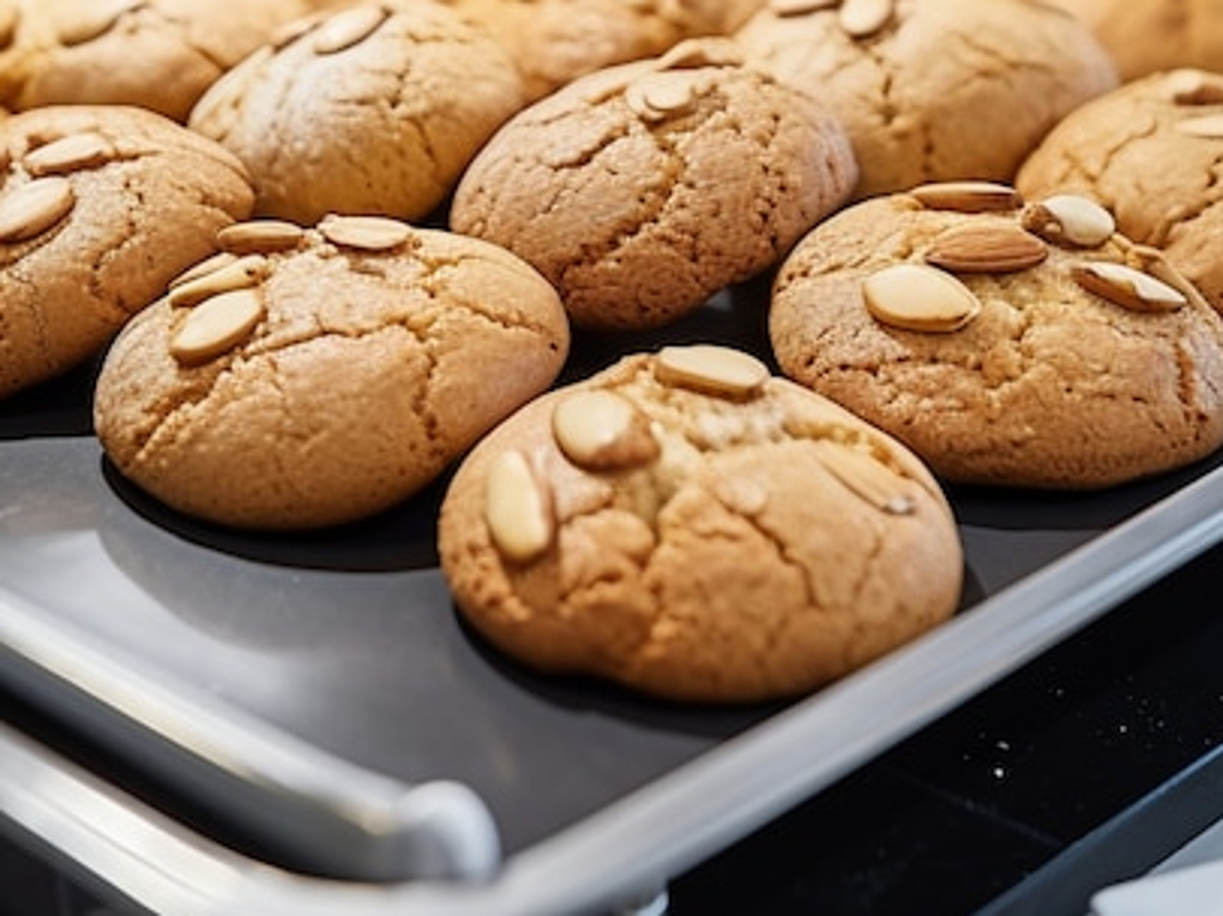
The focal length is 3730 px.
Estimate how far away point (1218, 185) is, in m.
0.62
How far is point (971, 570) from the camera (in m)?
0.56
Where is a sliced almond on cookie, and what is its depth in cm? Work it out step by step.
Location: (917, 299)
Edge pixels: (860, 287), (977, 308)
Size in pixels = √((977 - 860)² + (308 - 287)²) = 119 px
True size ≈ 1.9 cm
Distance = focal length · true size / size in pixels = 3730 · 1.9 / 119 = 59.6 cm
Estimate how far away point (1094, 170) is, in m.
0.63
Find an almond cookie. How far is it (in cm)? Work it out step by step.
Location: (700, 531)
Edge pixels: (441, 519), (959, 549)
Size in pixels = √((959 - 441)² + (549 - 519)²) = 519 px
True size ≈ 7.5 cm
Distance = focal length · true size / size in pixels = 3730 · 7.5 / 519 = 53.9 cm
